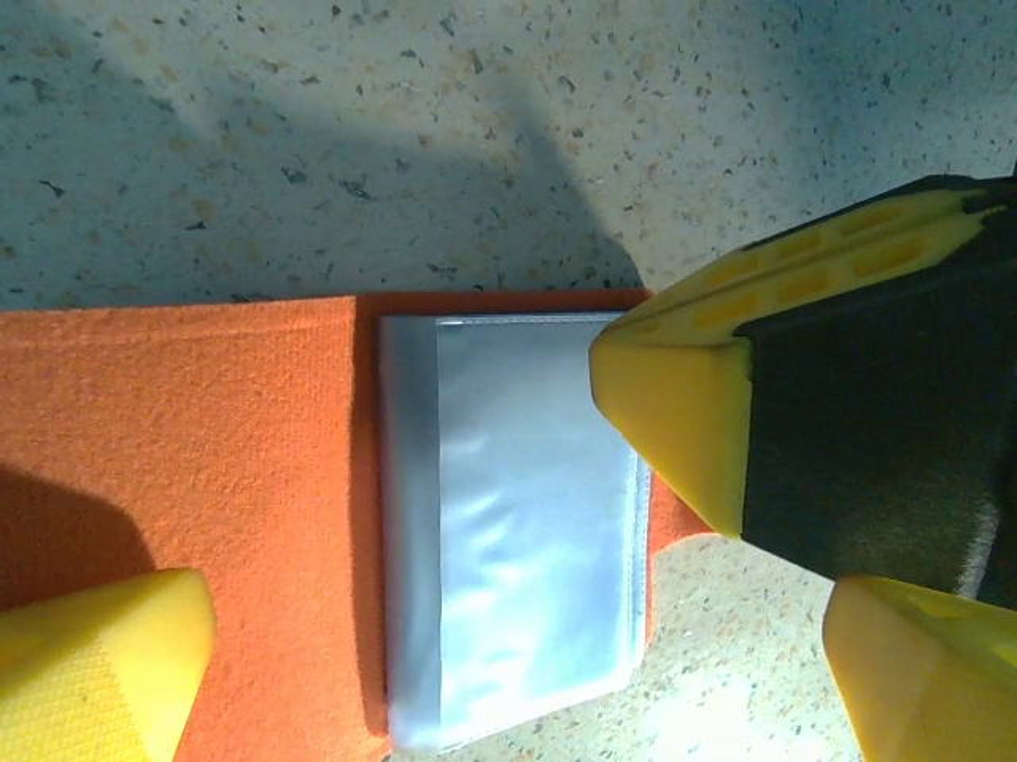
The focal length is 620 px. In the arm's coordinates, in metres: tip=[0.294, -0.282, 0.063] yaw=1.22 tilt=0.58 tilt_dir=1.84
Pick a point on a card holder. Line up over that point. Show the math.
Card holder: at (517, 496)
Going straight down, the gripper lands at: (427, 519)
Error right in the image ~ 0.021 m
Error up in the image ~ 0.002 m
Image right, in the arm's axes = (cos(yaw), sin(yaw)) = (cos(1.22), sin(1.22)) = (0.344, 0.939)
Image up, in the arm's axes = (-sin(yaw), cos(yaw)) = (-0.939, 0.344)
Move = error right * image right + error up * image up = 0.021 * (0.344, 0.939) + 0.002 * (-0.939, 0.344) = (0.005, 0.020) m
Target = tip + move = (0.294, -0.282) + (0.005, 0.020) = (0.299, -0.262) m
Length of the move = sqrt(0.005**2 + 0.020**2) = 0.021 m
Lined up before the move (within 0.02 m)? 0.021 >= 0.02, so no
